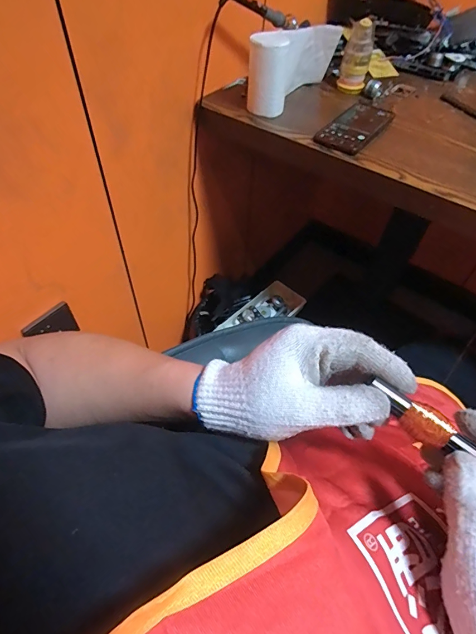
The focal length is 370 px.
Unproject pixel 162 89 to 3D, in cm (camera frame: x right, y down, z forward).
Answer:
(-11.6, -35.0, 57.3)

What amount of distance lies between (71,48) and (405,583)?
58.2 centimetres

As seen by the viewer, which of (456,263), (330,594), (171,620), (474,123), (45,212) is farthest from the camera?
(456,263)

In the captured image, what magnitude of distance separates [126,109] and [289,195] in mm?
527

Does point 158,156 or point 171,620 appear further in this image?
point 158,156

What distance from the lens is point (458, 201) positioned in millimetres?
495

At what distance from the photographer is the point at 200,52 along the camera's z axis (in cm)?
57.9

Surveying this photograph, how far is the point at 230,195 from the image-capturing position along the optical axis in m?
0.879

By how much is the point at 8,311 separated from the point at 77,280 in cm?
11.6

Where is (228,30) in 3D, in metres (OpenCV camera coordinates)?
(-0.015, -0.440, 0.573)

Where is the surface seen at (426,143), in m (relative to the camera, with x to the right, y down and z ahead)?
(0.293, -0.270, 0.582)

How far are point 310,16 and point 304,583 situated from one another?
0.931 meters

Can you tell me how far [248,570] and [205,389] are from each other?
0.501 ft

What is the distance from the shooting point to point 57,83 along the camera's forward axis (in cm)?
42.5

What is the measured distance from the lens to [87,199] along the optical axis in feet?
1.875

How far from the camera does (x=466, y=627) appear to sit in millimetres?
213

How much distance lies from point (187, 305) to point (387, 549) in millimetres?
752

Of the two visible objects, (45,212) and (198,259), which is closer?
(45,212)

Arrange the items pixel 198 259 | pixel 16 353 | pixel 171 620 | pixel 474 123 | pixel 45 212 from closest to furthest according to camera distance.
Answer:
pixel 171 620 → pixel 16 353 → pixel 45 212 → pixel 474 123 → pixel 198 259

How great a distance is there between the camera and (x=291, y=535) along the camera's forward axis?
6.70 inches

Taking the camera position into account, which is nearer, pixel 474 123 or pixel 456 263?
pixel 474 123

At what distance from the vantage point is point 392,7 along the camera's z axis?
800mm

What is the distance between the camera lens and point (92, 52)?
45.0 centimetres
